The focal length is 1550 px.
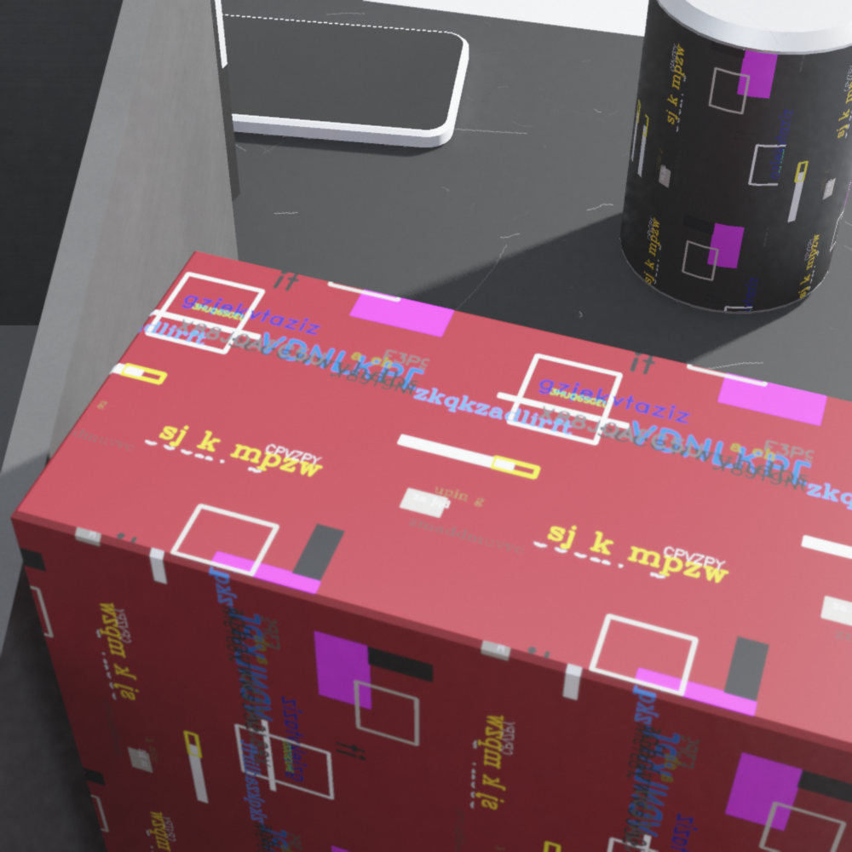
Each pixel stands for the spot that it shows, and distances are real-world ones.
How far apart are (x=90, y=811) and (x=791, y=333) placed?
318 mm

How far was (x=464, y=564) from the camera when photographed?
20.0 cm

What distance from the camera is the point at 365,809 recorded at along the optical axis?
0.230 metres

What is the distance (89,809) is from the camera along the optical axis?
285 millimetres

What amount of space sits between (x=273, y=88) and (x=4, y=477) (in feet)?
1.266

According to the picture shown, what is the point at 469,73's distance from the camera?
2.065 feet

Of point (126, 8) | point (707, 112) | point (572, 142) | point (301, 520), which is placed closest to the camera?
point (301, 520)

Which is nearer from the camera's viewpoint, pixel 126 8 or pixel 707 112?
pixel 126 8

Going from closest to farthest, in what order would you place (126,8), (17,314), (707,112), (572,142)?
(126,8) < (707,112) < (17,314) < (572,142)

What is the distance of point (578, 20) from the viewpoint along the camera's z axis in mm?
1942

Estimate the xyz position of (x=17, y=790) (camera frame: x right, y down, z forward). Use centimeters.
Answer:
(-6.2, 5.5, 23.4)

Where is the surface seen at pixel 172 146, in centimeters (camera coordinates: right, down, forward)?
(-6.1, -6.8, 37.4)

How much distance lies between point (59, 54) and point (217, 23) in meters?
0.087

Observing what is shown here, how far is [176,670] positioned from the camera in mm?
220

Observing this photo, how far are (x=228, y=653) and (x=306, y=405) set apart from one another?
3.6 cm

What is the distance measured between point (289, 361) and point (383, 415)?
0.058 feet

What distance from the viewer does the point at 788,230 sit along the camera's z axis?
499 millimetres

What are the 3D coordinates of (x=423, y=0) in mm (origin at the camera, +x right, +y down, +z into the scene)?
(-4, -541, 1973)

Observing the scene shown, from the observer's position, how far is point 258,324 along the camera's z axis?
0.232 m

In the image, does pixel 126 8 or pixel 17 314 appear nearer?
pixel 126 8

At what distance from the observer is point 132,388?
8.76 inches

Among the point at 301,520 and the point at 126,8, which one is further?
the point at 126,8

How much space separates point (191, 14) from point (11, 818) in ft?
0.785
